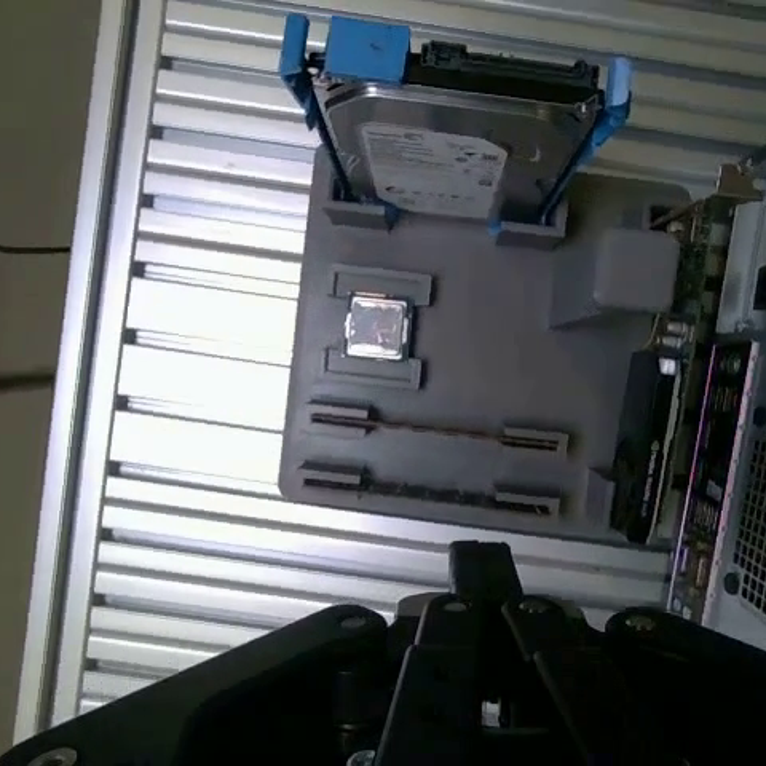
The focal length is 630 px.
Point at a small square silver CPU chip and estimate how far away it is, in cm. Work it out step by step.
Location: (375, 319)
Edge pixels: (345, 325), (408, 329)
Size in the image = sqrt((408 - 345)^2 + (329 - 325)^2) = 63 px
Actual size: about 3.5 cm
Distance = focal length * actual size / size in the image = 630 * 3.5 / 63 = 35.0 cm
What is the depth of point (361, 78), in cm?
20.6
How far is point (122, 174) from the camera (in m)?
0.358
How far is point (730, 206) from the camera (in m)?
0.257
